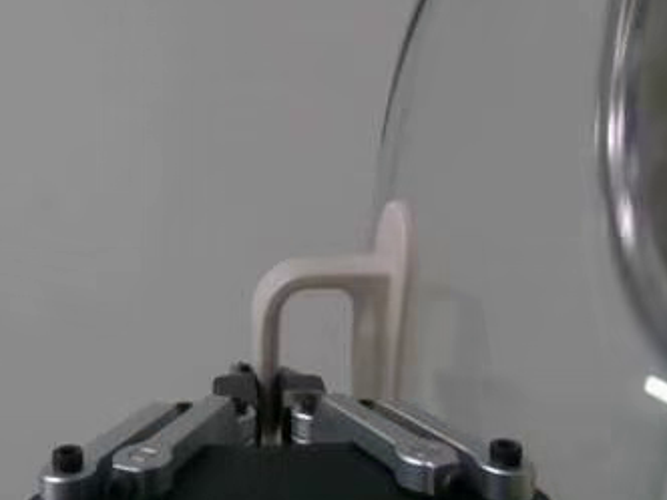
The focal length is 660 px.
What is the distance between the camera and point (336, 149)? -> 54.4 cm.
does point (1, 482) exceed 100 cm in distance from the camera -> No.
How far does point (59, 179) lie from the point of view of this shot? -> 53.6 cm.
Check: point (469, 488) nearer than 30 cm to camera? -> Yes.
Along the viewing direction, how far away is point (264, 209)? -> 55.5 cm.
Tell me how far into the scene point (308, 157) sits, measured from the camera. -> 54.5 cm.
